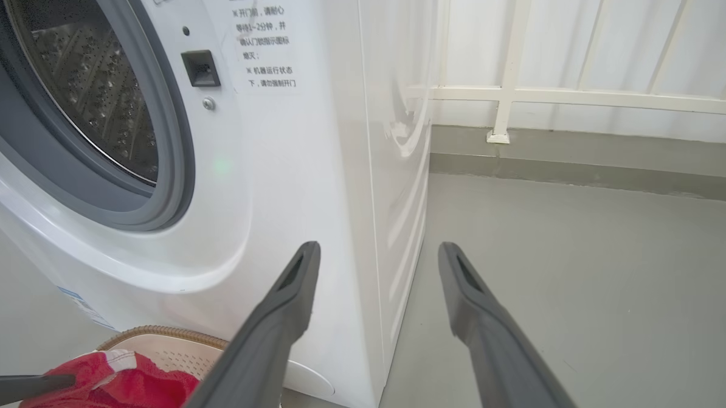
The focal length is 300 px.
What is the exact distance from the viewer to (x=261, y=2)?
15.4 cm

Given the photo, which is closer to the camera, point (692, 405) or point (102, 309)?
point (692, 405)

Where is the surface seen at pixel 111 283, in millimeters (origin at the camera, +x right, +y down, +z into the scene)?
(-365, 115, 418)

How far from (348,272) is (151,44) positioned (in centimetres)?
21.7

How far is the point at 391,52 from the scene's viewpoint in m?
0.267

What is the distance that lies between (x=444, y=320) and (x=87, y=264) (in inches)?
23.46

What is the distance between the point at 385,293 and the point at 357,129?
0.223 metres

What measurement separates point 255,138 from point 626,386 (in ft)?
2.126

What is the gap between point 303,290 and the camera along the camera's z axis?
0.281 ft

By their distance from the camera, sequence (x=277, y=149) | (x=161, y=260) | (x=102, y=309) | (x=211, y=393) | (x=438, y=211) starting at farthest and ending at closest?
1. (x=438, y=211)
2. (x=102, y=309)
3. (x=161, y=260)
4. (x=277, y=149)
5. (x=211, y=393)

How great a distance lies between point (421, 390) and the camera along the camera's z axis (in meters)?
0.462

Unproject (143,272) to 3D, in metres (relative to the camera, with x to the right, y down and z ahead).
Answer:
(-0.299, 0.093, 0.396)

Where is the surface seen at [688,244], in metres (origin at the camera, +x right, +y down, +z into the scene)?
(0.822, 0.100, 0.689)

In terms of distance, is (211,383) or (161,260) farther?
(161,260)

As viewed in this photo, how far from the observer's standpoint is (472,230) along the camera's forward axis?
807 millimetres

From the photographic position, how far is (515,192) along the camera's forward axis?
949 millimetres

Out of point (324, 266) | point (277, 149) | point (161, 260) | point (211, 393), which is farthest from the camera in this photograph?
point (161, 260)

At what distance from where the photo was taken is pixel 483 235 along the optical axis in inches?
31.04

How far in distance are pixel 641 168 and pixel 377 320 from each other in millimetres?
1012

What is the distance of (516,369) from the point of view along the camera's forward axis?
0.058 m

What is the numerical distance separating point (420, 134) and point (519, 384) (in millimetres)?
478

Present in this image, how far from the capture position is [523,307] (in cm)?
58.5

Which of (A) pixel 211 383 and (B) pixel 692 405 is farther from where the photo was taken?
(B) pixel 692 405
